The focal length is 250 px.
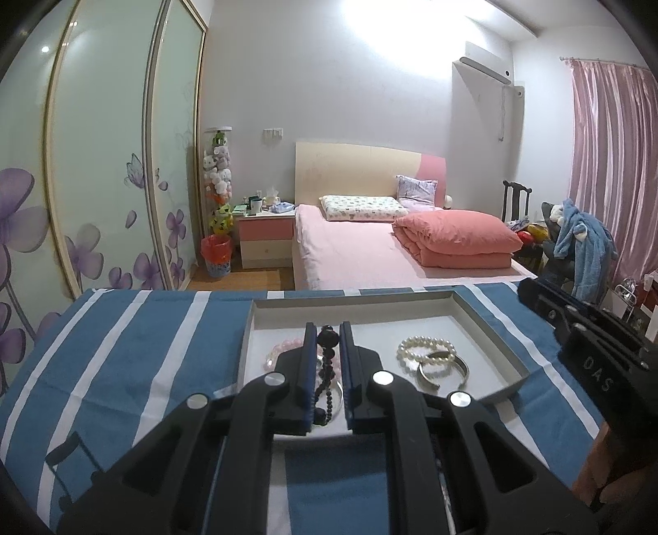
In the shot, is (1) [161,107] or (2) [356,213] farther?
(2) [356,213]

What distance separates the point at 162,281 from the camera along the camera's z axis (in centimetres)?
138.5

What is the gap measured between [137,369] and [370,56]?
102.78 inches

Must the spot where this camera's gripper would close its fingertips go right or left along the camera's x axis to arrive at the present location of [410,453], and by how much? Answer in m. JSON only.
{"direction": "right", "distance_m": 0.020}

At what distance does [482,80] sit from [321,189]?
2328 millimetres

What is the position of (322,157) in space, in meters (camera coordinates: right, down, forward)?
(-0.049, -0.954, 2.019)

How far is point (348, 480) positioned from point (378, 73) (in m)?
2.593

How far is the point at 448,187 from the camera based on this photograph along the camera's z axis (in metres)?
2.380

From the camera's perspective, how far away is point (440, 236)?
117.8cm

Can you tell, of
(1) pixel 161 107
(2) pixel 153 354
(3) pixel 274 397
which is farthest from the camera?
(1) pixel 161 107

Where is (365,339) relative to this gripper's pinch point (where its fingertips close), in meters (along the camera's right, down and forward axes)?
(0.050, 0.060, 0.198)

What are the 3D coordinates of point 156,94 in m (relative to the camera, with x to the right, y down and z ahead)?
(-1.029, -1.045, 0.975)

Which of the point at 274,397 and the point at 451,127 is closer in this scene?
the point at 274,397

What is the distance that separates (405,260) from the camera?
1317mm

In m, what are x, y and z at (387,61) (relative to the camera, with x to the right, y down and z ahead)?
(0.554, -1.932, 1.729)

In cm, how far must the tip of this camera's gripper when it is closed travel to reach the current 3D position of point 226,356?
21.1

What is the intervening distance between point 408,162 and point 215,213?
5.844 ft

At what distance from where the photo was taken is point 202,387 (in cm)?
23.4

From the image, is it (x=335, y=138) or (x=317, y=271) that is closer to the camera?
(x=317, y=271)

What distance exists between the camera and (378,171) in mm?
2131

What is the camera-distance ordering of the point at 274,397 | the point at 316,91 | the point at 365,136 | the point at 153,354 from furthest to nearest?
the point at 365,136, the point at 316,91, the point at 153,354, the point at 274,397

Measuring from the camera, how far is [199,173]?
1860 mm

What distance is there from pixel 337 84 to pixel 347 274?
1.763m

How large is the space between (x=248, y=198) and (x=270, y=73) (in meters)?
1.165

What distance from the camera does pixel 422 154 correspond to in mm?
2131

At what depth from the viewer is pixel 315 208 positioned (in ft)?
6.790

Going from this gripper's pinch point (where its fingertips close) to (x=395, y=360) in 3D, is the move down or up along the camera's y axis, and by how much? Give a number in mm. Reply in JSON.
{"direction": "down", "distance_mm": 79}
